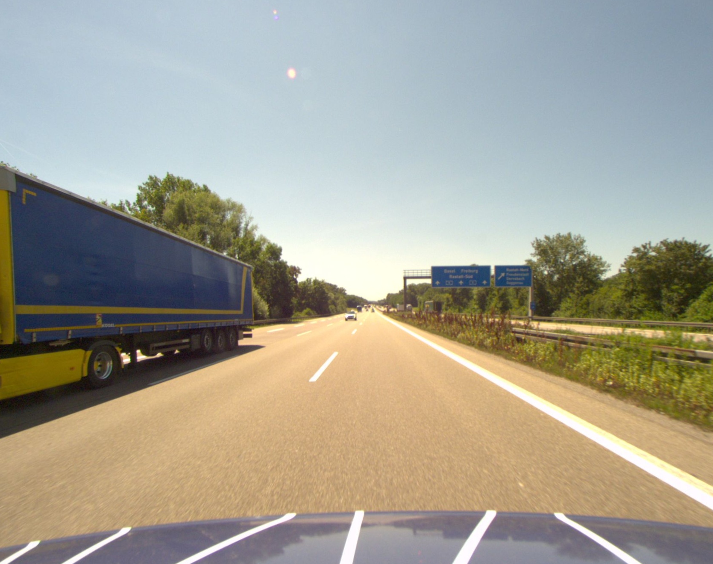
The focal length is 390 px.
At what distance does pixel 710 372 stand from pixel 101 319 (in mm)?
11405

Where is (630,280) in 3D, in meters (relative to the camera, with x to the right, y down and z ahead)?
(29.41, -0.03, 41.49)

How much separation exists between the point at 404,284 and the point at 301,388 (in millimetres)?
56292

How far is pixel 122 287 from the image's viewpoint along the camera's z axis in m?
9.53

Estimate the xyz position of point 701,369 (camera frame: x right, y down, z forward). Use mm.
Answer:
(5329, 1353, 5850)

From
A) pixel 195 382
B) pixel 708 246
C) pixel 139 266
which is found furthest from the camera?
pixel 708 246

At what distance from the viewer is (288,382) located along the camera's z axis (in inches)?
364

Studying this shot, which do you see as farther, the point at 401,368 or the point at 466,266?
the point at 466,266

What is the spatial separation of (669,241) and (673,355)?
3733cm

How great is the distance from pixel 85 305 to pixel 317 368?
5801 mm

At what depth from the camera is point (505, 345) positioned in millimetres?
13364

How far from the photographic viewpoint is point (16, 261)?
6790 millimetres

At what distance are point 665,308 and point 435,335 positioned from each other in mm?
26961

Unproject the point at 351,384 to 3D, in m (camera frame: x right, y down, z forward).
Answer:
(-0.10, 2.31, 8.52)

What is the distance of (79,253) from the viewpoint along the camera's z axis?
8214mm

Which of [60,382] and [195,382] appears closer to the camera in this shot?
[60,382]

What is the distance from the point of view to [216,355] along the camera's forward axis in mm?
15558

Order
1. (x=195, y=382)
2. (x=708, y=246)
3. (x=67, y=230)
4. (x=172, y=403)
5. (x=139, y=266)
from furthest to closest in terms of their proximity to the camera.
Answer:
(x=708, y=246), (x=139, y=266), (x=195, y=382), (x=67, y=230), (x=172, y=403)

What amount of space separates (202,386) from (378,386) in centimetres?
422

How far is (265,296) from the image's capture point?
61.2m

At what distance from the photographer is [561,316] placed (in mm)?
55176

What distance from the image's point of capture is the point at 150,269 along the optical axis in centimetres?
1085
